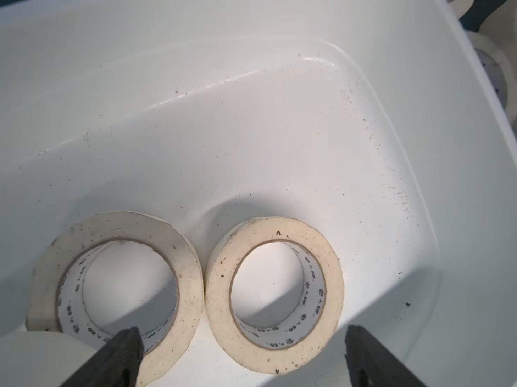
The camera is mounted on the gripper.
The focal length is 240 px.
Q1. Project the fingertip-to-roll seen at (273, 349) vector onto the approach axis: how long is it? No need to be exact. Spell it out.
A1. five centimetres

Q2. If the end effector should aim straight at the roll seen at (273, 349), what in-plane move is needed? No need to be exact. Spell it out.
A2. right: two centimetres, then down: ten centimetres

